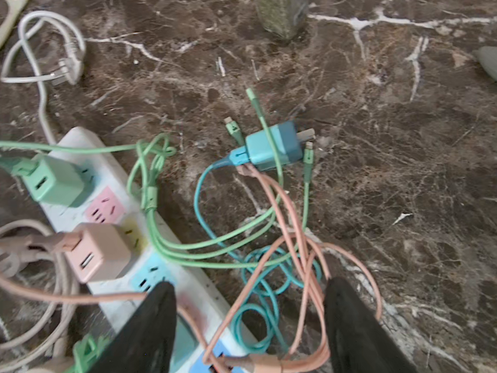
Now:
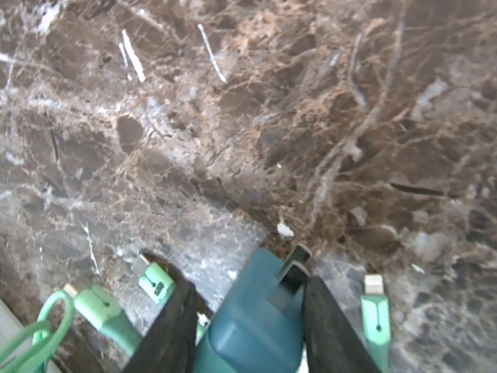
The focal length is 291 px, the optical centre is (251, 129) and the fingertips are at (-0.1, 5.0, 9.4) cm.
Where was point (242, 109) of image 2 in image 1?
[264, 90]
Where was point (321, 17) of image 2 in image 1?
[297, 63]
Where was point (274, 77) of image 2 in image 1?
[278, 80]
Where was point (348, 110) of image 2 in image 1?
[303, 94]
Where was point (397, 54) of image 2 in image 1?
[321, 78]
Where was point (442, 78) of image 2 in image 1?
[334, 87]
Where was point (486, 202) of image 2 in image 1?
[344, 127]
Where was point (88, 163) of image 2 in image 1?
[189, 105]
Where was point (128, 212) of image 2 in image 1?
[204, 126]
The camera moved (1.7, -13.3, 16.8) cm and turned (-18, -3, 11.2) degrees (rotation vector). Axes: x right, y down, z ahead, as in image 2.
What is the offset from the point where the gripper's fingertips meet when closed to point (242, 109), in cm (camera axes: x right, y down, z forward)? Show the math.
Match in image 1: (264, 90)
Lens distortion: small
Without the rotation = (264, 90) rotated by (18, 3, -11.2) degrees = (263, -14)
Parallax in y = -14 - 109 = -123 px
Pixels from centre = -14 - 129 = -143 px
Depth = (focal length · move down - pixels from centre · move ahead) / parallax = (291 · (-13.3) - (-143) · 16.8) / (-123) = (-3870.3 - (-2402.4)) / (-123) = -1467.9 / (-123) = 11.9 cm
Right of the camera = (x - centre x) · depth / focal length = (242 - 251) · 11.9 / 291 = -0.4 cm
Down from the camera = (y - centre y) · depth / focal length = (109 - 129) · 11.9 / 291 = -0.8 cm
From the fingertips = (right, down, depth) - fingertips = (-0.4, -0.8, 11.9) - (-0.1, 5.0, 9.4) = (-0.3, -5.8, 2.5) cm
Between the fingers? no
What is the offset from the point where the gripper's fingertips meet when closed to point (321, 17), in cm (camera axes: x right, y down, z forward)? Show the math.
Match in image 1: (297, 63)
Lens distortion: small, but non-square pixels can throw off triangulation
Estimated depth ≈ 11.5 cm
Right of the camera ≈ 2.8 cm
Down from the camera ≈ -4.1 cm
From the fingertips = (right, down, depth) - fingertips = (2.8, -4.1, 11.5) - (-0.1, 5.0, 9.4) = (2.9, -9.1, 2.1) cm
Between the fingers? no
